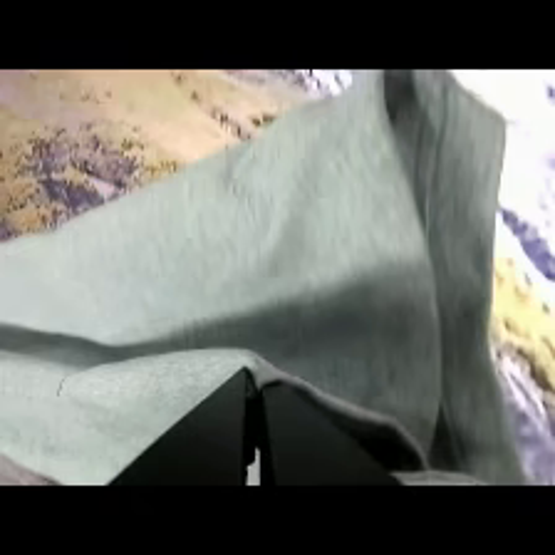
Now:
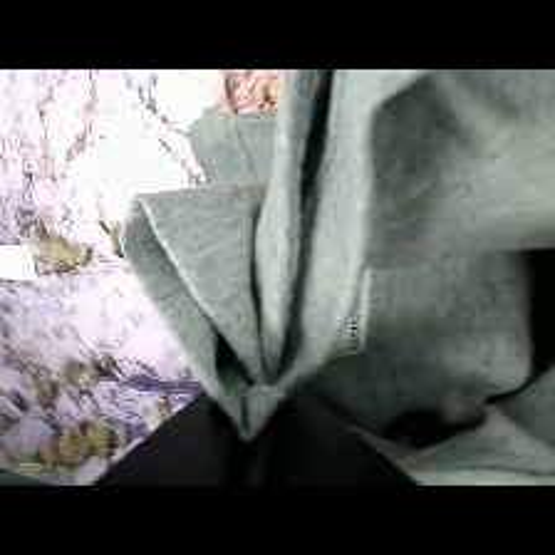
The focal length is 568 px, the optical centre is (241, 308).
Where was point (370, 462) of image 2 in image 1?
on the gripper
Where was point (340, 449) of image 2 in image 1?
on the gripper
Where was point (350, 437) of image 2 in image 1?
on the gripper
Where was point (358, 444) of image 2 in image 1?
on the gripper
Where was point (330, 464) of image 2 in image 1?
on the gripper
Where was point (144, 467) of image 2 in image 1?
on the gripper
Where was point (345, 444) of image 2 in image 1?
on the gripper
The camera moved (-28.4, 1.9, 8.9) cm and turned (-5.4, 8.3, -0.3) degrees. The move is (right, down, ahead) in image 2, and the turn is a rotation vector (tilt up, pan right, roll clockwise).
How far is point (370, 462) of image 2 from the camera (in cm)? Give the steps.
Same point in image 1: it moves with the camera, so can't triangulate
Depth ≈ 10.7 cm
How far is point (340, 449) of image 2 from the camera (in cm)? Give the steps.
Same point in image 1: it moves with the camera, so can't triangulate
Depth ≈ 11.2 cm
